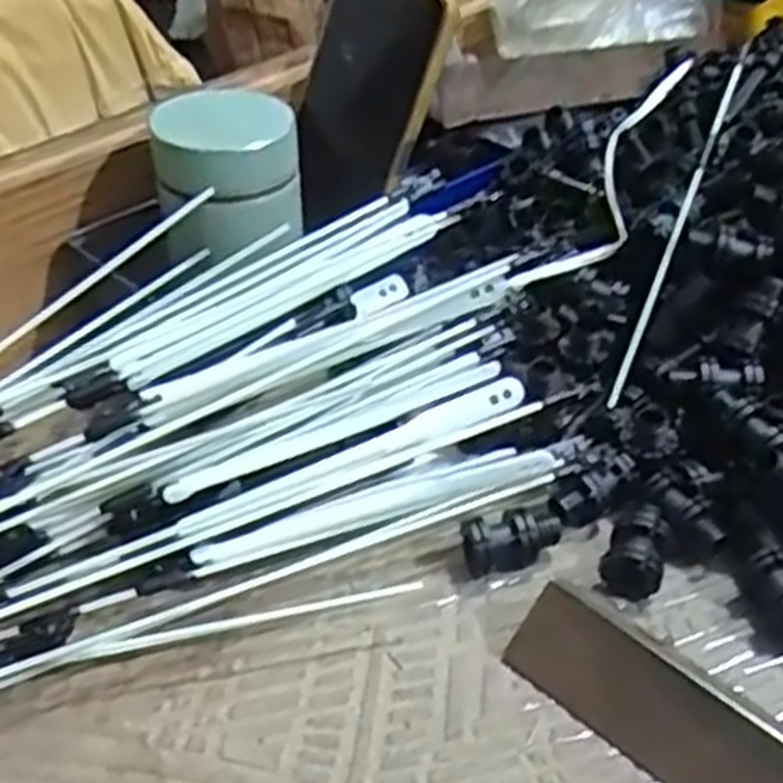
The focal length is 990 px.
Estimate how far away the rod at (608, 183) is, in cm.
53.1
